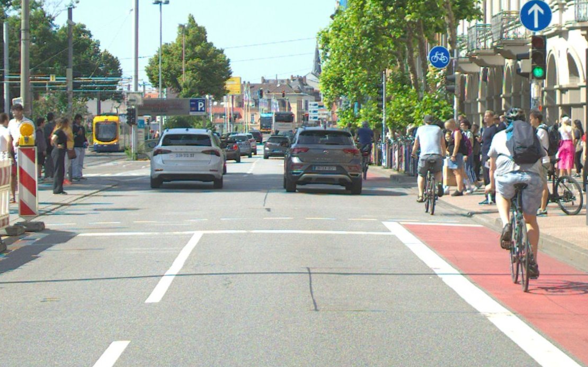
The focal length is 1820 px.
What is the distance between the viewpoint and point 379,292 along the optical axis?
1657 cm

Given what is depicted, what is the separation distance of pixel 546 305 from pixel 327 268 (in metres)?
3.78

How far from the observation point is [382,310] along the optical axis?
14861 mm

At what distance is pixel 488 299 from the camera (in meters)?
16.2

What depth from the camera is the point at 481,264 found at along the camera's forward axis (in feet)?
66.2

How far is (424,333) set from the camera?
1339cm

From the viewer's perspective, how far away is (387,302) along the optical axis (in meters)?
15.9

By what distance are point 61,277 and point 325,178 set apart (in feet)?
76.2

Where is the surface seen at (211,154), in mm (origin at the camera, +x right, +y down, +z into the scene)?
(-1957, -678, 42866)

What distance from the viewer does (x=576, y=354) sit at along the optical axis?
12257 mm

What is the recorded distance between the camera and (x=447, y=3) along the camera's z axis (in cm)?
5826

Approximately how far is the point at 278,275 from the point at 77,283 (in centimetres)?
203

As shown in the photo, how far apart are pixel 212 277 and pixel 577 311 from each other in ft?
13.8

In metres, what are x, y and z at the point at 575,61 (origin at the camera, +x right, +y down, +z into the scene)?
(8.81, -3.80, 56.83)

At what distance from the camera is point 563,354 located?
12.2 meters

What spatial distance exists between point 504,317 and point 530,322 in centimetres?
45

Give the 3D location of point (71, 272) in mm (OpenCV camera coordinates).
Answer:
(-2377, 940, 19442)

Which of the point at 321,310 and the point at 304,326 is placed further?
the point at 321,310

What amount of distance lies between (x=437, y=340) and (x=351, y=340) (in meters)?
0.64
